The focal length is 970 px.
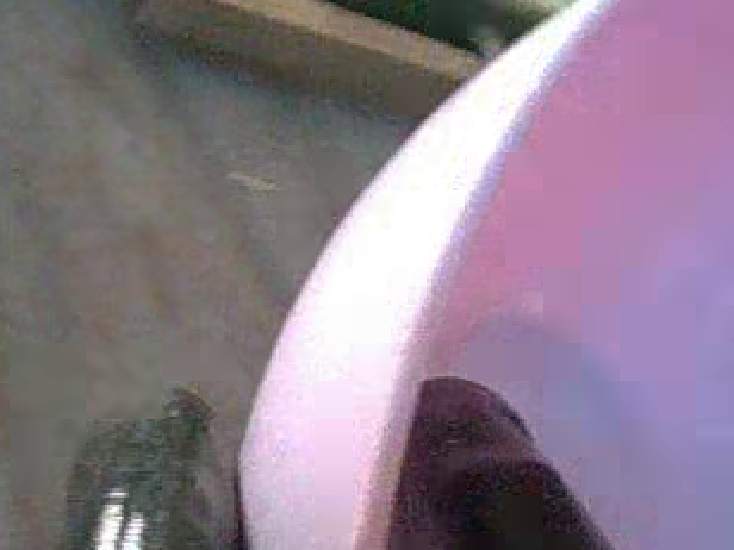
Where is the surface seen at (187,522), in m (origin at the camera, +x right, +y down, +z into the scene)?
(-0.013, 0.018, 0.068)

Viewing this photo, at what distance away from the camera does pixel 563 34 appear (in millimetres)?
80

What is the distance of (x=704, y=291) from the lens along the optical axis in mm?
157

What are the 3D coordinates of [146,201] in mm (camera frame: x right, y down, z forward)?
(-39, -13, 167)

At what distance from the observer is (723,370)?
0.532 ft

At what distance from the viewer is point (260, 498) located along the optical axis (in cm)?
7.8

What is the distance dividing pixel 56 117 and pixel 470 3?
0.132 metres

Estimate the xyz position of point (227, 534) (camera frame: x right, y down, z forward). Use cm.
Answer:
(-1.1, 2.0, 7.3)

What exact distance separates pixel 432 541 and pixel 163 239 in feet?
0.348

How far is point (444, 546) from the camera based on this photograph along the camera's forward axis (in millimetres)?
67

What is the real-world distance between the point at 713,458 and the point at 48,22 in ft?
0.460

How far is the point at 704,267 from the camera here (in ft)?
0.507

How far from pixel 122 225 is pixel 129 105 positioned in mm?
30

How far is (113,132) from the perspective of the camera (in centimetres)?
17.2

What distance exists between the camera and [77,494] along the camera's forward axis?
0.073 m

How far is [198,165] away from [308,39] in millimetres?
45

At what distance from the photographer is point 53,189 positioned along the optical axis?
15.5 centimetres
